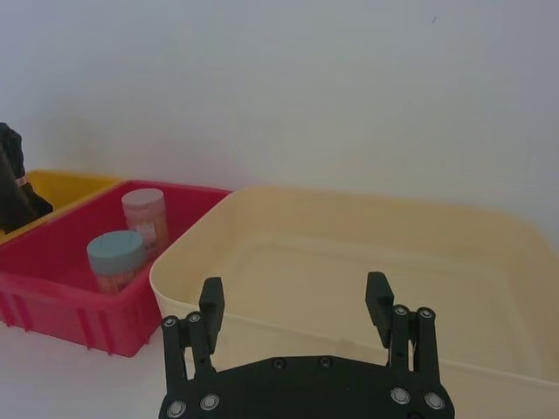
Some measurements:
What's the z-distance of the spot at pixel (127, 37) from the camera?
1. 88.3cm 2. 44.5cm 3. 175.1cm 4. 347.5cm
2
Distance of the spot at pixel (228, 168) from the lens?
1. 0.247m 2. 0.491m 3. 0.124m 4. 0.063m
2
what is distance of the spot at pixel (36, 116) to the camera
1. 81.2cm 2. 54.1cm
2
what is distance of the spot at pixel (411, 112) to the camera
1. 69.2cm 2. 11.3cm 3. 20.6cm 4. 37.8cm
4
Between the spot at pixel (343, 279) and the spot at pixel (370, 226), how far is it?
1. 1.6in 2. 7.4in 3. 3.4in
3
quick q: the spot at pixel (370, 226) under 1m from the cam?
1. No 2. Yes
2
